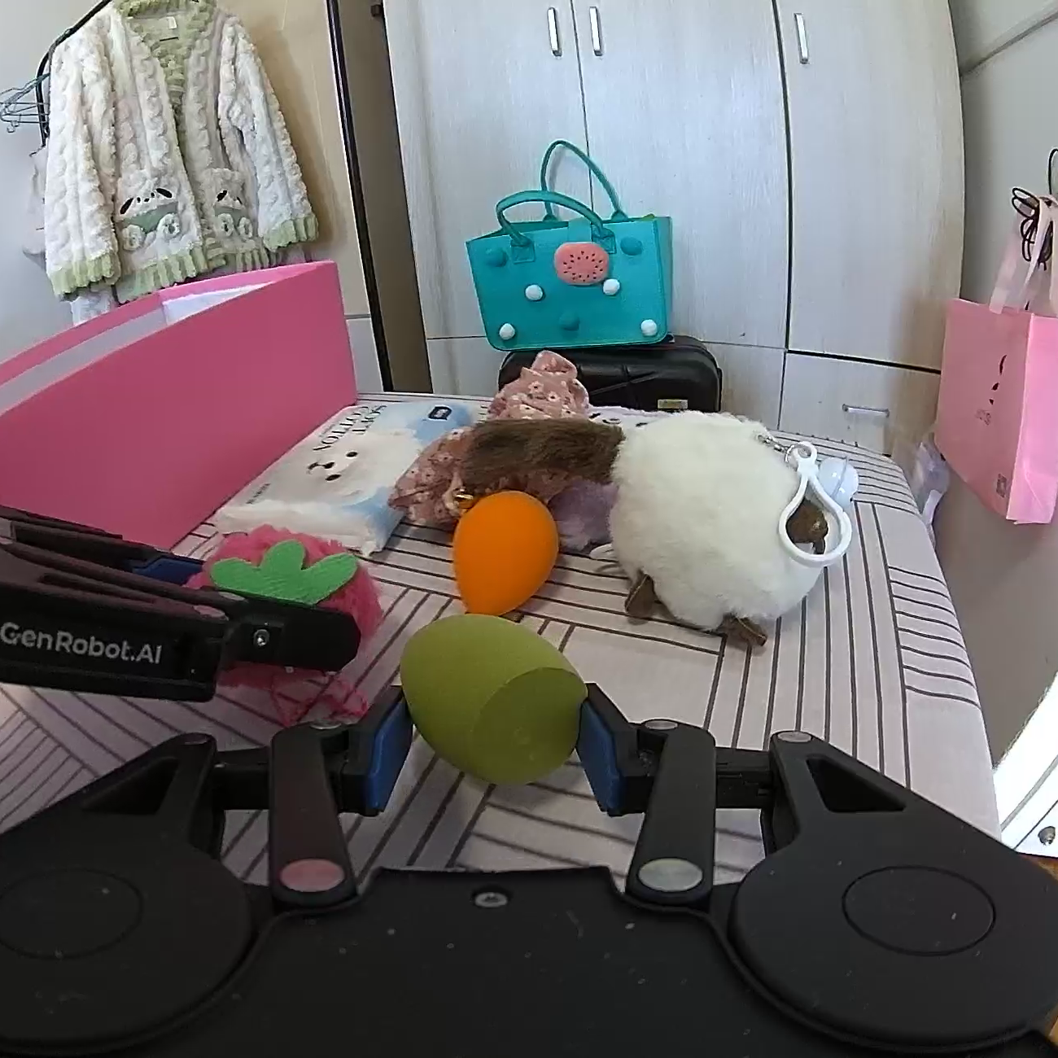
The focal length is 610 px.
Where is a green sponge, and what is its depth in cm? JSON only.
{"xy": [496, 699], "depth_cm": 12.2}
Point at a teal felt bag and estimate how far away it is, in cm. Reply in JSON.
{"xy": [581, 281], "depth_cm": 83.3}
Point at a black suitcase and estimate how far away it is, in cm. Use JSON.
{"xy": [676, 373], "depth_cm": 86.0}
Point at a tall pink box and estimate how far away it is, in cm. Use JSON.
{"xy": [147, 413], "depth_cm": 26.0}
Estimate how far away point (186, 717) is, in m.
0.196
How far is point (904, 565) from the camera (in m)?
0.232
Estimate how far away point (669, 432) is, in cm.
19.9
